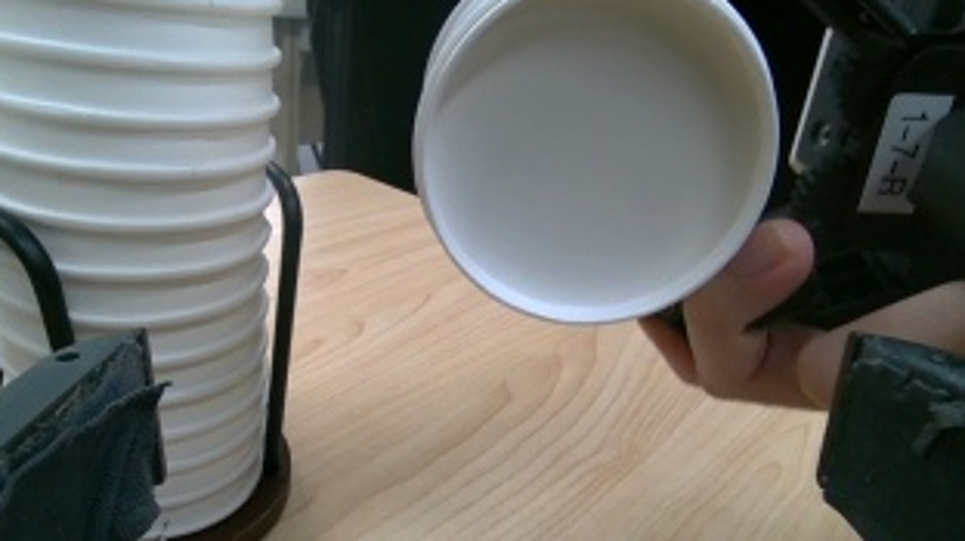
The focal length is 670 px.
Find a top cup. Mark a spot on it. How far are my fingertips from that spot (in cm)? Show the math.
Where the fingertips would meet: at (479, 355), depth ≈ 11.2 cm
Top cup: at (595, 146), depth ≈ 11.0 cm
Forward = object depth - fingertip depth = 11.0 - 11.2 = -0.2 cm
Right of the fingertips ≈ 1.9 cm
Down from the fingertips ≈ -3.4 cm
Distance = √(forward² + right² + down²) = √((-0.2)² + 1.9² + (-3.4)²) = 3.9 cm
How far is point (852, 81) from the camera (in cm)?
14.8
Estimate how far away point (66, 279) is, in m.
0.179
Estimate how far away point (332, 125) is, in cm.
164.2
